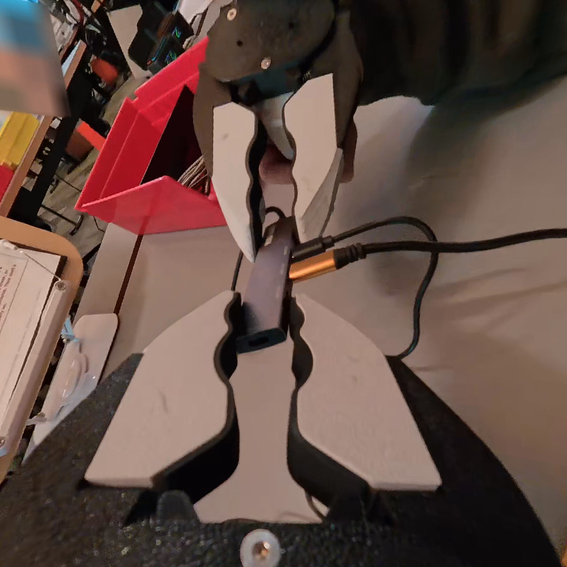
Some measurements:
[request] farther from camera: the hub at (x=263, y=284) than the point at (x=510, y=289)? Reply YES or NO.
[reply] NO
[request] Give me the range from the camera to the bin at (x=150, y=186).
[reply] 36.3 cm
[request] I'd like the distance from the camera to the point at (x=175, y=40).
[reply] 73.8 cm
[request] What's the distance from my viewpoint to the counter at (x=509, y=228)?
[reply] 23.0 cm
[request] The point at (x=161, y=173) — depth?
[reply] 48.0 cm
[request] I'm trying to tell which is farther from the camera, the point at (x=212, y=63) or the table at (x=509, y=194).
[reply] The table at (x=509, y=194)
